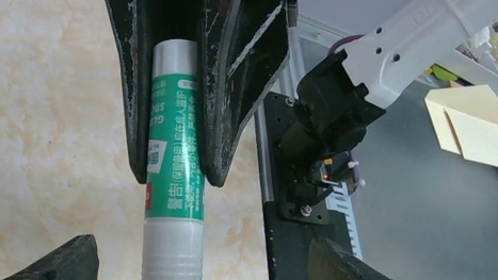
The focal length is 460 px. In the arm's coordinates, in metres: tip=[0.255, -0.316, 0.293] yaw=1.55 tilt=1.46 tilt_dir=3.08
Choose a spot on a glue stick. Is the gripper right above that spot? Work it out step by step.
Glue stick: at (174, 187)
Where the gripper would land: (199, 250)
Offset right in the image ≈ -0.012 m
Offset up in the image ≈ 0.015 m
Image right, in the arm's axes = (cos(yaw), sin(yaw)) = (cos(1.55), sin(1.55)) = (0.021, 1.000)
Image up, in the arm's axes = (-sin(yaw), cos(yaw)) = (-1.000, 0.021)
Move = offset right × image right + offset up × image up = -0.012 × (0.021, 1.000) + 0.015 × (-1.000, 0.021) = (-0.015, -0.012) m
Goal = tip + move = (0.255, -0.316) + (-0.015, -0.012) = (0.240, -0.328) m
Distance to move = √((-0.015)² + (-0.012)²) = 0.019 m
Lined up (within 0.02 m)? 0.019 < 0.02, so yes
